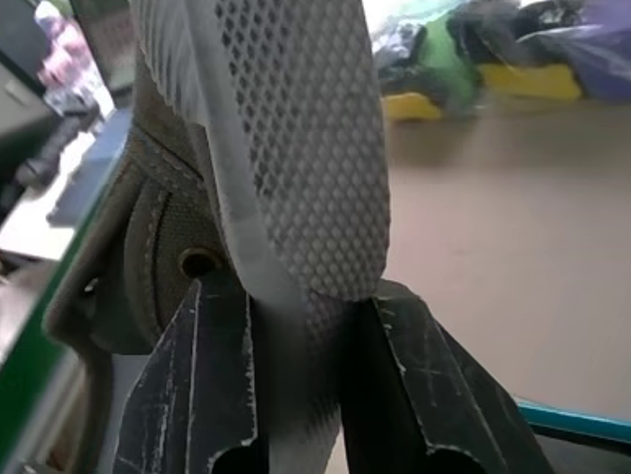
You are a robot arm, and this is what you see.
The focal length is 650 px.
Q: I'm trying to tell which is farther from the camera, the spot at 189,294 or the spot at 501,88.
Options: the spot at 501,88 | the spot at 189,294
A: the spot at 501,88
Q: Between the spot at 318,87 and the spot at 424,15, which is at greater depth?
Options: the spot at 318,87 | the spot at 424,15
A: the spot at 424,15
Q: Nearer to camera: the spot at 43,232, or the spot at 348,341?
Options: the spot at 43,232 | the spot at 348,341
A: the spot at 348,341
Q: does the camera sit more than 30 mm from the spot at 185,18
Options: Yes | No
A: Yes
